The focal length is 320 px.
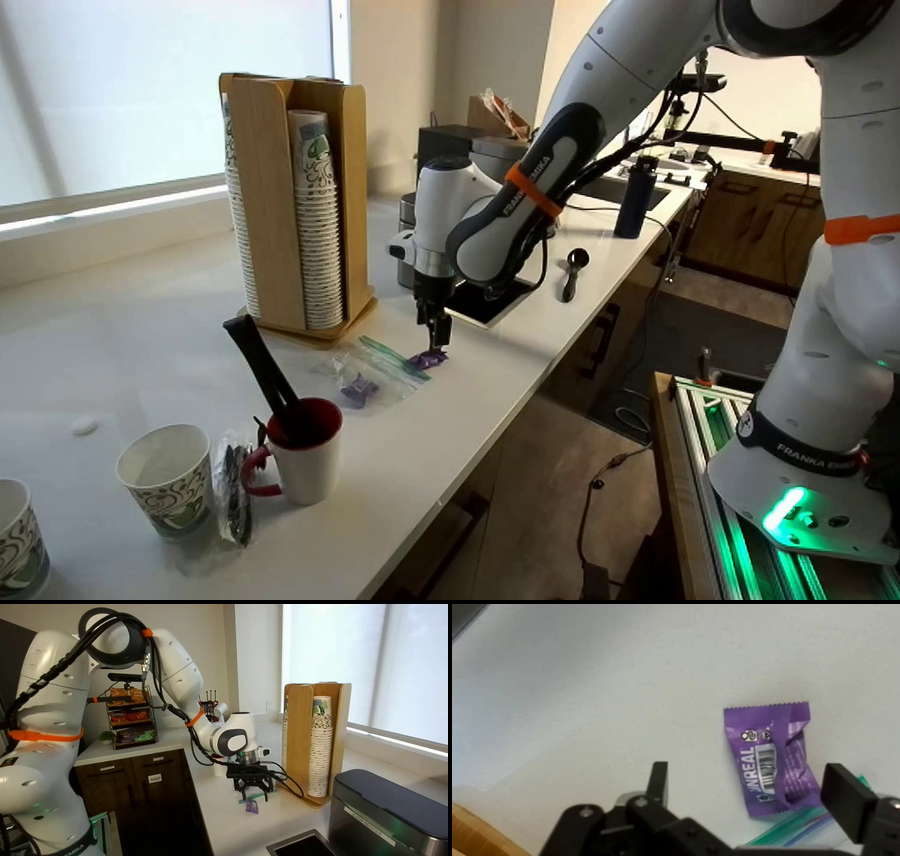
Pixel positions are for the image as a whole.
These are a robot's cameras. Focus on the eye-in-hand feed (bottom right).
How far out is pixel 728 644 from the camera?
181 mm

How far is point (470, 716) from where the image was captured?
0.22 m

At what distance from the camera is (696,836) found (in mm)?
91

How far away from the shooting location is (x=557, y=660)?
200 mm

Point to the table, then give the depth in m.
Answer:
[601, 693], 0.202 m

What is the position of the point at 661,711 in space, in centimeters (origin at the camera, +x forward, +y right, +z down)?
(19.9, -0.9, -1.1)

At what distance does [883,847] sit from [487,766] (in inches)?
9.61

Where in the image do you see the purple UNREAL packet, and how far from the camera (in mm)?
[771, 758], 181 mm

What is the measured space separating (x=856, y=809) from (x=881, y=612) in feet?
0.34

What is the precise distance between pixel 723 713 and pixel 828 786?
0.234 feet

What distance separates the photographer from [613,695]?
201mm

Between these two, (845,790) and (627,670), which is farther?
(627,670)

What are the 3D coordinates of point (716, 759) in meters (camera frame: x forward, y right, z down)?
(0.202, 0.026, 0.019)

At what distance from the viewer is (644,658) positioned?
19.1 cm

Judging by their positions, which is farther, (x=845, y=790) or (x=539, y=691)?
(x=539, y=691)

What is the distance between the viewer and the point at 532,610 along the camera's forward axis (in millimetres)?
194

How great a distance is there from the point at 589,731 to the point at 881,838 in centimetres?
17.1

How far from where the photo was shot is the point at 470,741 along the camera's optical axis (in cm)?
22.9

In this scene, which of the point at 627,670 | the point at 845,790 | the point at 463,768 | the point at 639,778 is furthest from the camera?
the point at 463,768
